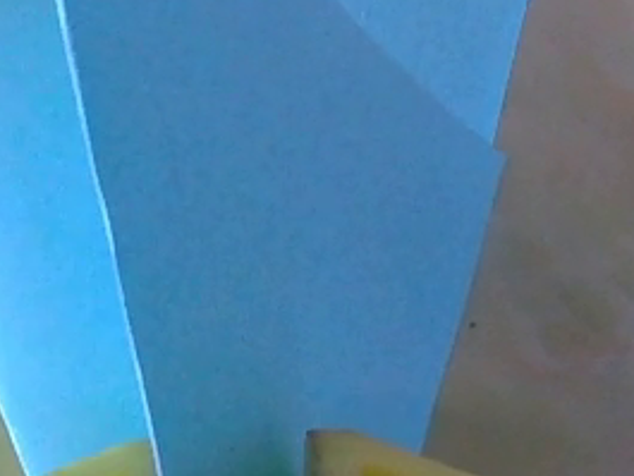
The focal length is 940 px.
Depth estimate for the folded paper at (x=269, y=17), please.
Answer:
0.10m.
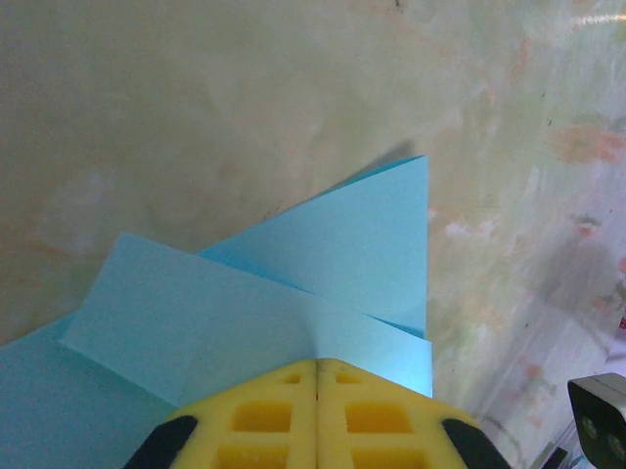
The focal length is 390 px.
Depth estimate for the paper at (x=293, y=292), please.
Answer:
0.08m.
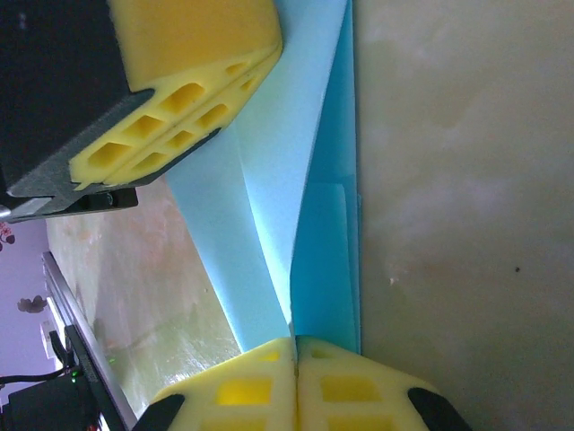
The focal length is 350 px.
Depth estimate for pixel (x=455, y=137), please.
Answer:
0.06m.
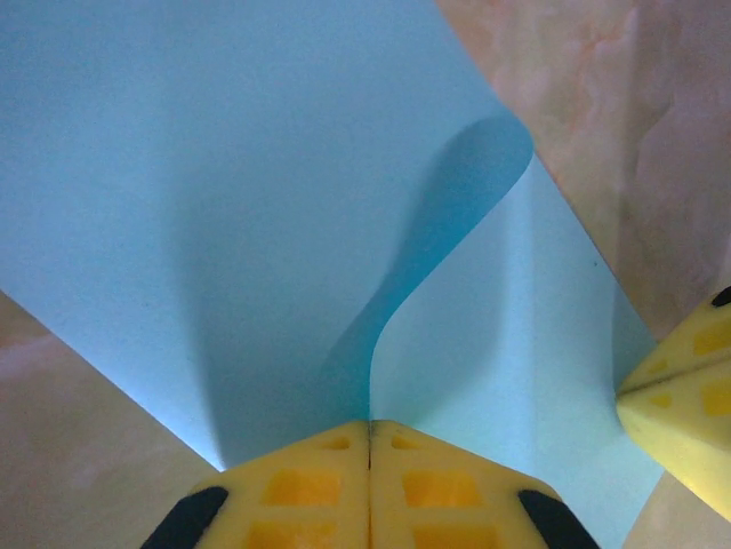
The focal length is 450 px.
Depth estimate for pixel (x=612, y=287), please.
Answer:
0.12m.
